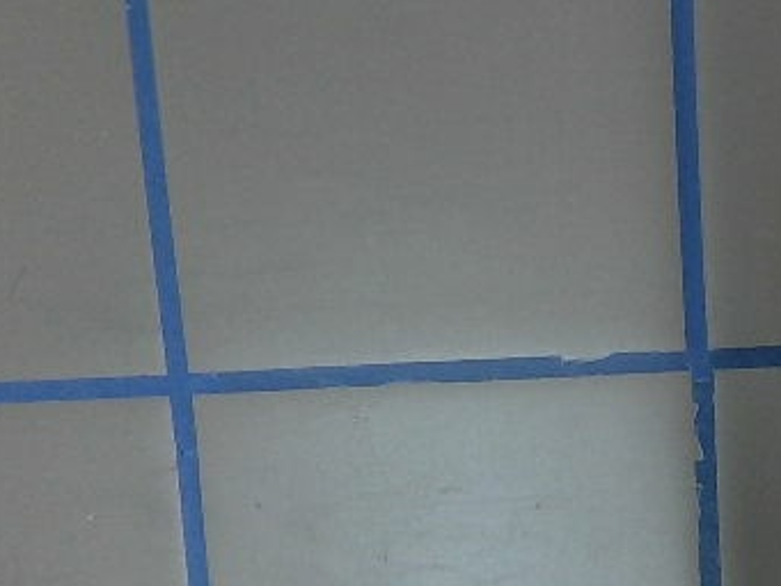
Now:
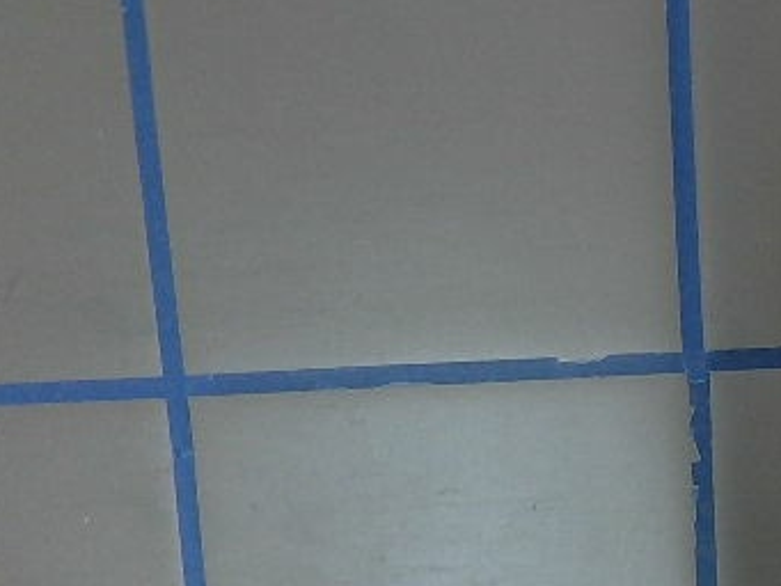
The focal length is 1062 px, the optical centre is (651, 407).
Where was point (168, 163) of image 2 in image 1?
[172, 161]
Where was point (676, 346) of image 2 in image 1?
[680, 345]
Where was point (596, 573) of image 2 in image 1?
[600, 571]
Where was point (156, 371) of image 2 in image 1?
[160, 370]
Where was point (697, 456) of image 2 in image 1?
[701, 455]
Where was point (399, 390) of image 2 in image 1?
[403, 388]
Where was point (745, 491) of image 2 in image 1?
[749, 489]
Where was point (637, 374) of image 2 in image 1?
[641, 372]
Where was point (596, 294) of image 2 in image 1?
[600, 292]
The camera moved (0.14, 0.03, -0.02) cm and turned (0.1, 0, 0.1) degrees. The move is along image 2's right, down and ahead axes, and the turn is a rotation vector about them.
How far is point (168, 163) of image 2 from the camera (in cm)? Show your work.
Same point in image 1: (172, 161)
Lens distortion: small
Corrected for the turn = (172, 161) rotated by (-0.1, 0, -0.1) degrees = (172, 164)
Disparity in x = 172 - 168 = 4 px, too small to triangulate
Depth ≈ 47.1 cm
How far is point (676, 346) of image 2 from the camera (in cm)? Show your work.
Same point in image 1: (680, 345)
Lens distortion: small
Corrected for the turn = (680, 345) rotated by (-0.1, 0, -0.1) degrees = (680, 347)
Disparity in x = 680 - 676 = 4 px, too small to triangulate
Depth ≈ 48.1 cm
